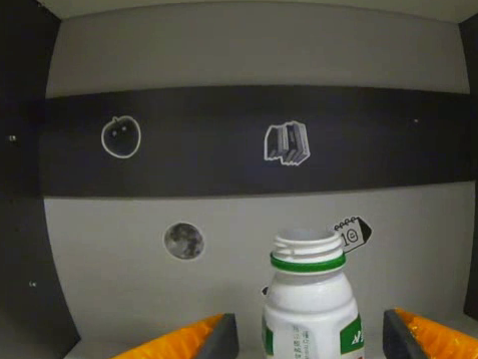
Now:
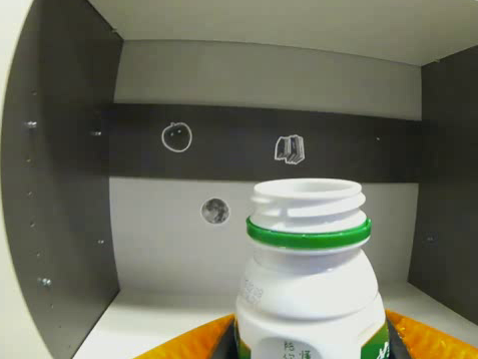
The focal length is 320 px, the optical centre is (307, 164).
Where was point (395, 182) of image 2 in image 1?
[440, 182]
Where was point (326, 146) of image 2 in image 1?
[339, 136]
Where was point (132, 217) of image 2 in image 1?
[77, 251]
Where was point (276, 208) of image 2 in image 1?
moved
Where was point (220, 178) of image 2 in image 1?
[188, 194]
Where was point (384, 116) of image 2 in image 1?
[418, 89]
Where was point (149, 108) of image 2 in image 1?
[87, 100]
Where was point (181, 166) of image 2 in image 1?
[135, 179]
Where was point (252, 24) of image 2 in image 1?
out of view
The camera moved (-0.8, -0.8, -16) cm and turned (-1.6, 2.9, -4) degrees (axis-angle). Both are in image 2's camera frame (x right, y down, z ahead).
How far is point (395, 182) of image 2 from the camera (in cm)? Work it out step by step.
In image 1: (440, 182)
Lens distortion: too large to triangulate
Depth ≈ 51.6 cm
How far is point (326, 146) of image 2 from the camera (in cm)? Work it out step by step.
In image 1: (339, 136)
Lens distortion: small
Without the rotation = (339, 136) rotated by (1.6, -2.9, 4) degrees = (325, 129)
Shift in y = 129 − 146 = -17 px
Pixels from centre = 129 − 164 = -35 px
Depth = (focal length × move down − pixels from centre × move ahead) ÷ shift = (320 × (-0.8) − (-35) × (-16)) ÷ (-17) = (-256 − 560) ÷ (-17) = -816 ÷ (-17) = 48.0 cm
